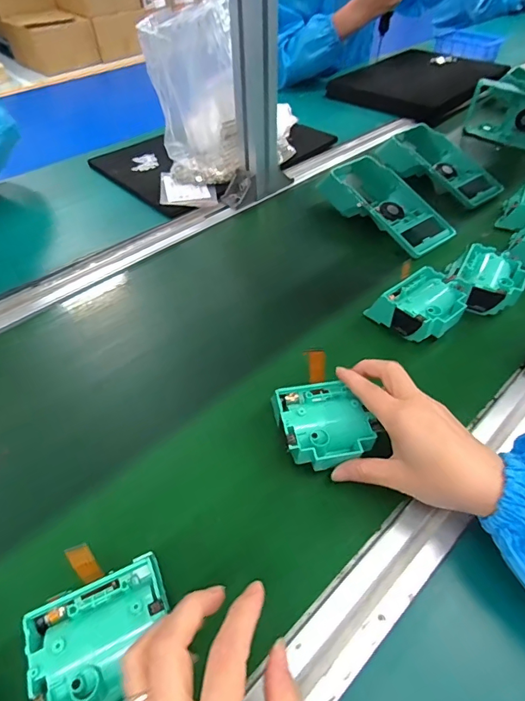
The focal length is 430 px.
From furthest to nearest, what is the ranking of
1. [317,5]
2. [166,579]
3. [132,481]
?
[317,5] → [132,481] → [166,579]

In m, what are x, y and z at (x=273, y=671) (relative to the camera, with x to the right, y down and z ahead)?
(0.005, 0.156, 0.214)

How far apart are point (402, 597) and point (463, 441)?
0.358ft

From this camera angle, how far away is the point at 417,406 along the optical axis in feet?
0.989

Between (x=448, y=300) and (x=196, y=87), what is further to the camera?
(x=196, y=87)

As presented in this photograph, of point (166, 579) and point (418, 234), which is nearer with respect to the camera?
point (166, 579)

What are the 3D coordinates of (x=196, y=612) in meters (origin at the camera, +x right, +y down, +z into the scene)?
(-0.032, 0.128, 0.214)

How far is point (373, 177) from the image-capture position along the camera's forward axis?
0.611 m

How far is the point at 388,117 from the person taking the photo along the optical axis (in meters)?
0.846

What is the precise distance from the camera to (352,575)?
0.971ft

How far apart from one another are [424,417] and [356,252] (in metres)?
0.330

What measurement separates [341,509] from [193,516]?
11.2cm

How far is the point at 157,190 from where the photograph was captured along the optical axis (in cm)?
62.3

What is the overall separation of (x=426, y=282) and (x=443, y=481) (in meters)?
0.230

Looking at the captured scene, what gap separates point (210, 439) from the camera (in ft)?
1.299

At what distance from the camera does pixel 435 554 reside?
29.9cm

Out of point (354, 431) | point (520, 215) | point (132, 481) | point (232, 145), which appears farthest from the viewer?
point (232, 145)

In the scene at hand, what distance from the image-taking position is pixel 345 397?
34.6 centimetres

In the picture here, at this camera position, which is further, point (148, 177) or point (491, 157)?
point (491, 157)

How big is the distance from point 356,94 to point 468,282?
0.648 meters

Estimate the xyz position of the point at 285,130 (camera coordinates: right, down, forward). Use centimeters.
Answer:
(4.0, -38.3, 74.4)

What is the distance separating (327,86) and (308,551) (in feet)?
3.167

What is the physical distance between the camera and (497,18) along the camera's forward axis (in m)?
1.556
